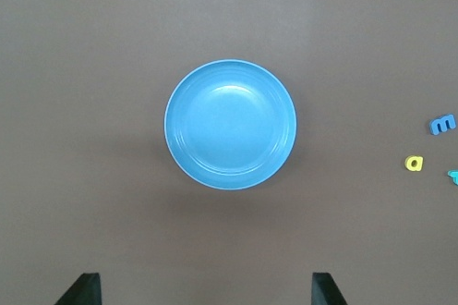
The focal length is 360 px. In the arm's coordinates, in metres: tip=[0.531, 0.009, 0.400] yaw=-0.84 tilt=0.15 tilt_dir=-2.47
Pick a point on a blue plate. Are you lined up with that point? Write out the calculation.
Blue plate: at (230, 123)
Spot straight below the gripper: (225, 125)
Error right in the image ≈ 0.009 m
Error up in the image ≈ 0.003 m
Image right, in the arm's axes = (cos(yaw), sin(yaw)) = (cos(-0.84), sin(-0.84)) = (0.667, -0.745)
Image up, in the arm's axes = (-sin(yaw), cos(yaw)) = (0.745, 0.667)
Move = error right · image right + error up · image up = 0.009 · (0.667, -0.745) + 0.003 · (0.745, 0.667) = (0.008, -0.005) m
Target = tip + move = (0.531, 0.009) + (0.008, -0.005) = (0.539, 0.004) m
Length of the move = √(0.008² + (-0.005)²) = 0.009 m
Lined up (within 0.02 m)? 0.009 < 0.02, so yes
